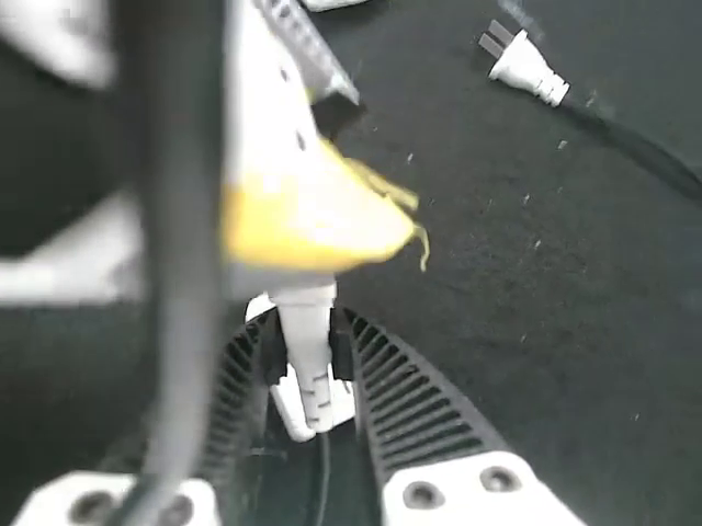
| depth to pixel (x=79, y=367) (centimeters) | 17 |
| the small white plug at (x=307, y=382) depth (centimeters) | 13 |
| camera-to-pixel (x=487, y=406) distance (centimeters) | 20 |
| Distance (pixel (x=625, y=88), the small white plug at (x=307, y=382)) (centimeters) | 26 |
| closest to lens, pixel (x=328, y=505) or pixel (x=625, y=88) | pixel (x=328, y=505) |
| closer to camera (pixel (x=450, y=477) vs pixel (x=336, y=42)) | pixel (x=450, y=477) |
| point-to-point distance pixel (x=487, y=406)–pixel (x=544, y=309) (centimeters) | 5 |
